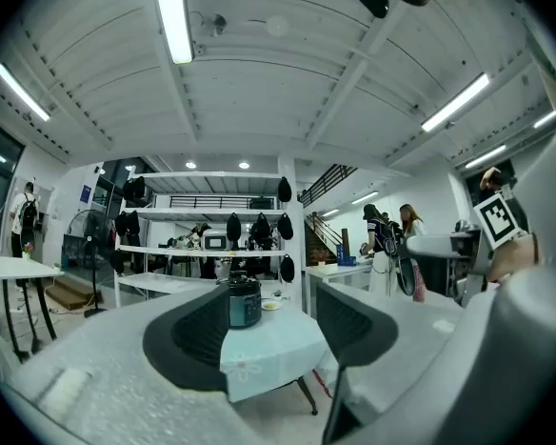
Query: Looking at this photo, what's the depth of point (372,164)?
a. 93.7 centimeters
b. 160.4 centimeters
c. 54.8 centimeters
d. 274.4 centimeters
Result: d
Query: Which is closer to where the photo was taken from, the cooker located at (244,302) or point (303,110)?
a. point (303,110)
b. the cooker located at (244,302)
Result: b
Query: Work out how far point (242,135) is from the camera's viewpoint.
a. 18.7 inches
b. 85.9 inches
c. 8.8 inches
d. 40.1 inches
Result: b
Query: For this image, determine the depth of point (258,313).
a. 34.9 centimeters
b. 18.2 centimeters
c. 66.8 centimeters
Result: c
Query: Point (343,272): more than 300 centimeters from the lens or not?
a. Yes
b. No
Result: b
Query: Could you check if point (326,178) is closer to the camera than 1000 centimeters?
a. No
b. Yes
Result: b
